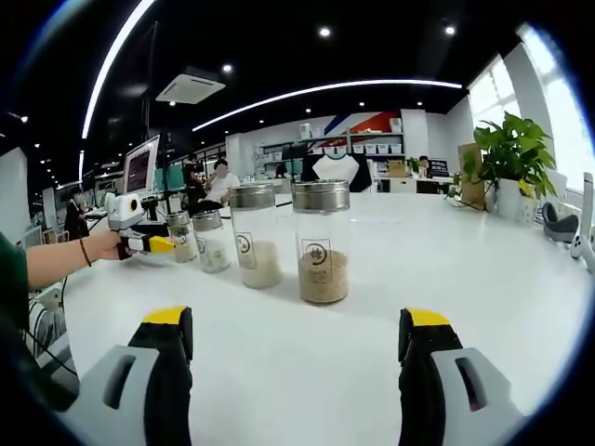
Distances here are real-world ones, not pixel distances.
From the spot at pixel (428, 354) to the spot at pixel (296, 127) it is 5.8m.
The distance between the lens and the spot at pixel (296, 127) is 5.2m.
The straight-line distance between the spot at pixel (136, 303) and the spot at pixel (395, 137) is 5.4m.
